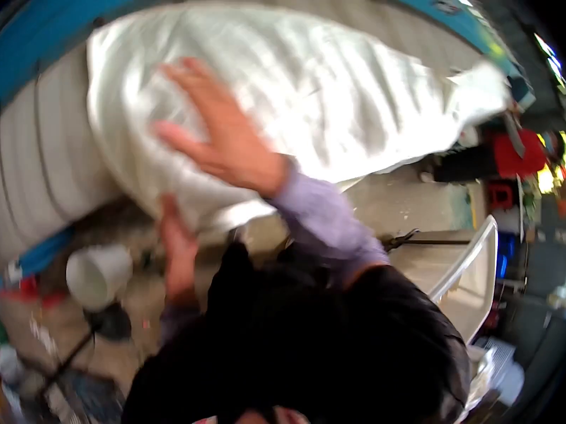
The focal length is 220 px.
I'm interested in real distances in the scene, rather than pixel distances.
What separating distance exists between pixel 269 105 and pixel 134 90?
0.200m

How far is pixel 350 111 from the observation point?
0.345 metres

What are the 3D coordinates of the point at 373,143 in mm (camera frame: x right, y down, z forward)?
(179, -135, 387)

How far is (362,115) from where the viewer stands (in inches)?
13.94

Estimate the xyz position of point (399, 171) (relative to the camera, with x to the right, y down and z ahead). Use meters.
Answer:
(0.927, -0.319, 1.525)

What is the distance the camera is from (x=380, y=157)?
1.352ft

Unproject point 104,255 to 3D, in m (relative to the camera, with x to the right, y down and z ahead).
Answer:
(-0.741, 0.178, 0.666)

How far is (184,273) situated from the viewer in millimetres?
317

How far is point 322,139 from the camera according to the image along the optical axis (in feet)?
1.186

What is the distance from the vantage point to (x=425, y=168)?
1.581 metres

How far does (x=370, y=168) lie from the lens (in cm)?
41.7

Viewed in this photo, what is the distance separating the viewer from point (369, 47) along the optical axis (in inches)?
12.47

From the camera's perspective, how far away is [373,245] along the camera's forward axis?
11.62 inches

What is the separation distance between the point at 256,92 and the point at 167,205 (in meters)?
0.208
